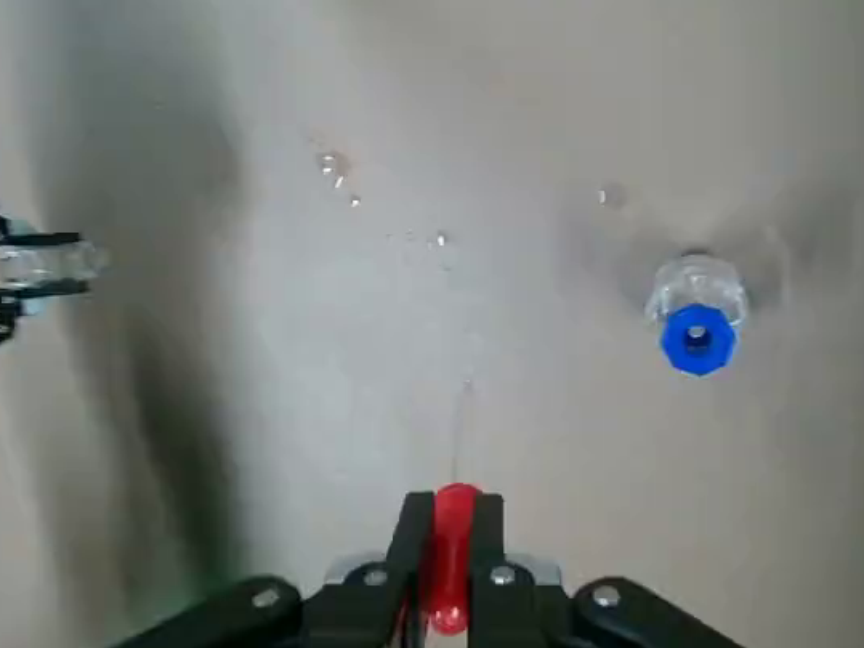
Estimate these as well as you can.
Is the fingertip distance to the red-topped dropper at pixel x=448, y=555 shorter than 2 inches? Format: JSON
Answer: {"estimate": true}
